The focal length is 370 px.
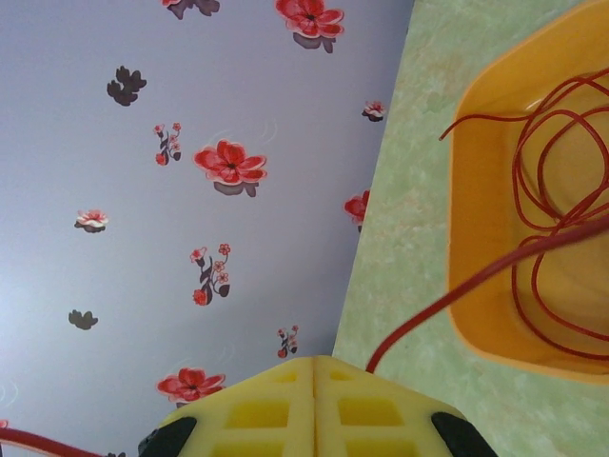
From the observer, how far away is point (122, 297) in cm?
59.8

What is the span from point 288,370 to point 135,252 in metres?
0.577

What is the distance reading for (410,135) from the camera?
1.726ft

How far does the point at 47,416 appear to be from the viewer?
1.966 ft

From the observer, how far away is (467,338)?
0.292m

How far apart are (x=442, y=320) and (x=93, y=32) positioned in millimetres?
597

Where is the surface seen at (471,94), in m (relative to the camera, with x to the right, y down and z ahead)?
(0.149, -0.122, 0.334)

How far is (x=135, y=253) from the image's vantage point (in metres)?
0.591

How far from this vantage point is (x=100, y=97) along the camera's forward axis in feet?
1.753

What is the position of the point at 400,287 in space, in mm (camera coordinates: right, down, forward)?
(124, 77, 493)

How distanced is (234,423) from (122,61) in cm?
60.0

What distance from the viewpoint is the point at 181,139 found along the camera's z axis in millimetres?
579

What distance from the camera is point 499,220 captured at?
13.48 inches

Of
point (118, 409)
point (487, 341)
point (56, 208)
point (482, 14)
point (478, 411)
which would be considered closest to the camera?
point (487, 341)

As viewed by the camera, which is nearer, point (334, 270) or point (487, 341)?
point (487, 341)

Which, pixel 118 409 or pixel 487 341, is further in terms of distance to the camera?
pixel 118 409

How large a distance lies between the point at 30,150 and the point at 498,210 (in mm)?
606

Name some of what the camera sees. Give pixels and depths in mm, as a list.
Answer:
- orange tray (466, 239): 329 mm
